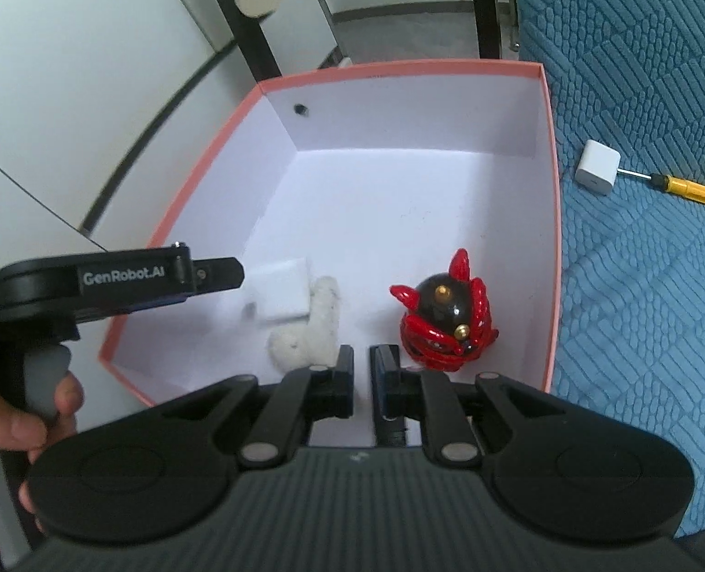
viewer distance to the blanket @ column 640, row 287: 0.227 m
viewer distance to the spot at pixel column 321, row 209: 0.374 m
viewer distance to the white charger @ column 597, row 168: 0.260 m
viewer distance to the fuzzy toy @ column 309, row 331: 0.269 m
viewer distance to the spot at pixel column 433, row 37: 1.211 m
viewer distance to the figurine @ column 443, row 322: 0.195 m
